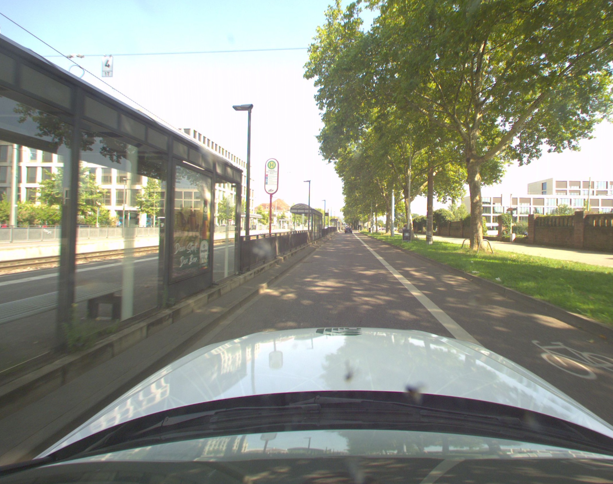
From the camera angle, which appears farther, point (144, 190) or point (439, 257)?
point (144, 190)

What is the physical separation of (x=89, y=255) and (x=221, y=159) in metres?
11.9

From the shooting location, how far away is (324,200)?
35.5 m

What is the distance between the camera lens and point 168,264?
27.9ft

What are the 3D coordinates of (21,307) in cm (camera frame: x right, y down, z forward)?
(-393, 87, 436)

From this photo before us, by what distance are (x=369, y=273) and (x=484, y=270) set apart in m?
3.52

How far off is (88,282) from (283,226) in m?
72.0

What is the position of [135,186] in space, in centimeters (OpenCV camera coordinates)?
(-2962, -974, 5129)

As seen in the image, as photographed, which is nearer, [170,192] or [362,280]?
[362,280]

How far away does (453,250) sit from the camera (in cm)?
1474

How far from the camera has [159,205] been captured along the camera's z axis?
141 ft

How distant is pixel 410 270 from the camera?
938cm

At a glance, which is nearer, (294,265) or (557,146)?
(294,265)

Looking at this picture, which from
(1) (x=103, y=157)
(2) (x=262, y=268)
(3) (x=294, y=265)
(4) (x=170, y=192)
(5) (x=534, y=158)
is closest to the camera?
(1) (x=103, y=157)

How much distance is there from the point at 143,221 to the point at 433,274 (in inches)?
2132

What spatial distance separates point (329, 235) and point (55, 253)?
28919 millimetres

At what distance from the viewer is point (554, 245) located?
18.7 m

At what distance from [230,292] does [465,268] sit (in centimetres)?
703

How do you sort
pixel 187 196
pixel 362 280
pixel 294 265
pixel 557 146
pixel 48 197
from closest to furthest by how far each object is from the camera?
pixel 187 196
pixel 362 280
pixel 294 265
pixel 557 146
pixel 48 197

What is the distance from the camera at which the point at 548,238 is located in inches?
767

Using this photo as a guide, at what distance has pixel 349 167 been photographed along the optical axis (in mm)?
28793

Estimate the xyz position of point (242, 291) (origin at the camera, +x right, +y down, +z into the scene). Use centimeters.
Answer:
(-138, 106, 639)

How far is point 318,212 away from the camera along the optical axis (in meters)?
28.5
